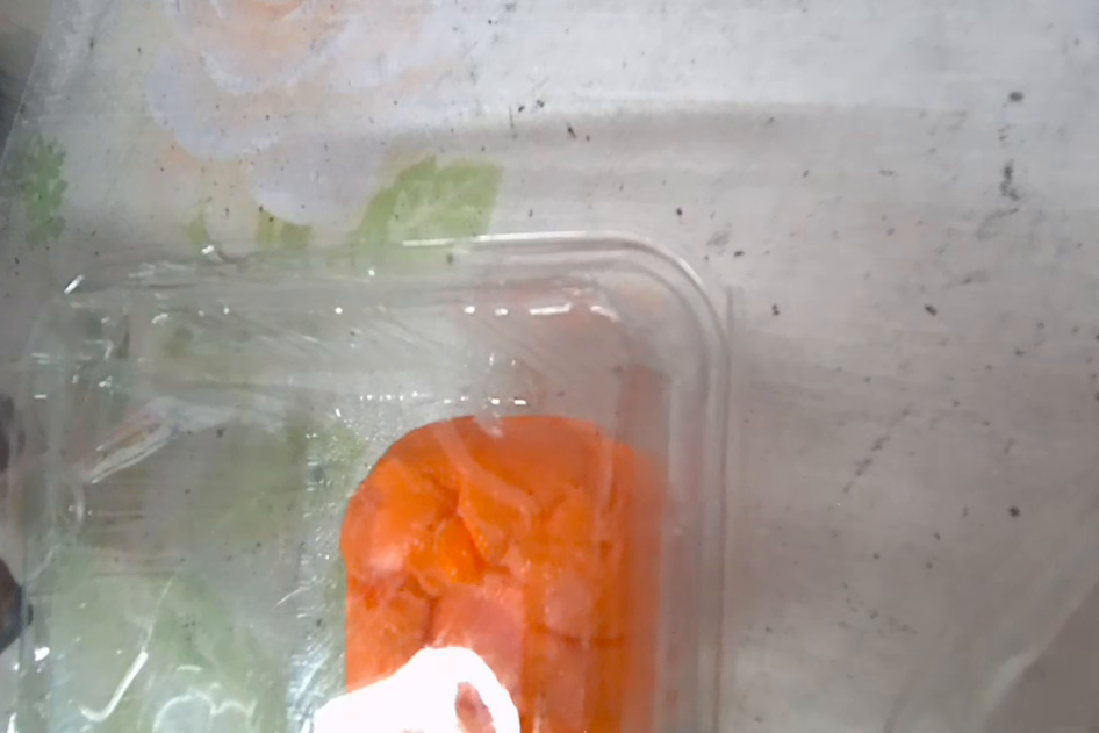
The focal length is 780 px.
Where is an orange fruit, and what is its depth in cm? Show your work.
Location: (495, 522)
Edges: (347, 593), (633, 624)
Span in the image = sqrt((633 - 347)^2 + (624 - 593)^2) = 288 px
True span: about 5.2 cm
Depth = focal length * true span / span in the image = 780 * 5.2 / 288 = 14.1 cm
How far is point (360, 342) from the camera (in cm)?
19.7
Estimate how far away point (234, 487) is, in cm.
20.6
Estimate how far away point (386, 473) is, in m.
0.146
